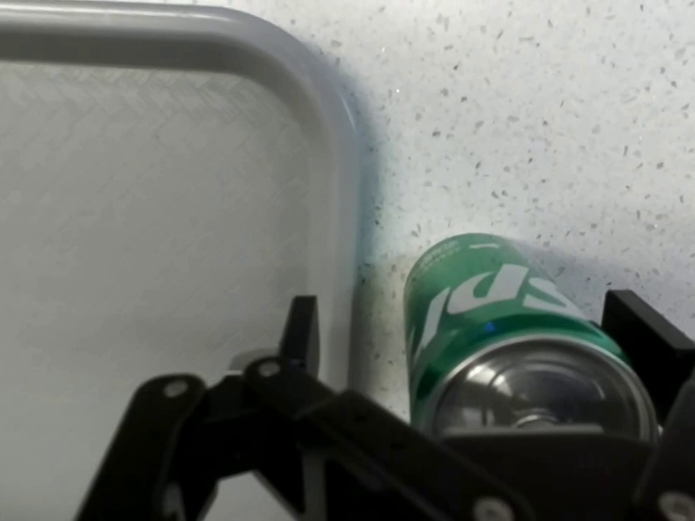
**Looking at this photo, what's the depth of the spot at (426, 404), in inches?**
About 4.9 in.

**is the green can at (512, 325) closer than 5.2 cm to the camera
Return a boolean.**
false

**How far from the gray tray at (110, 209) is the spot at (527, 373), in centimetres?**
They're about 17.9 cm apart.

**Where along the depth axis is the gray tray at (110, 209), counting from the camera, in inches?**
Roughly 8.7 in.

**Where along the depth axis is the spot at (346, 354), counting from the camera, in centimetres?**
Estimated at 22.1 cm.

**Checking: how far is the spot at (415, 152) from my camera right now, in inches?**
The depth is 8.2 in.

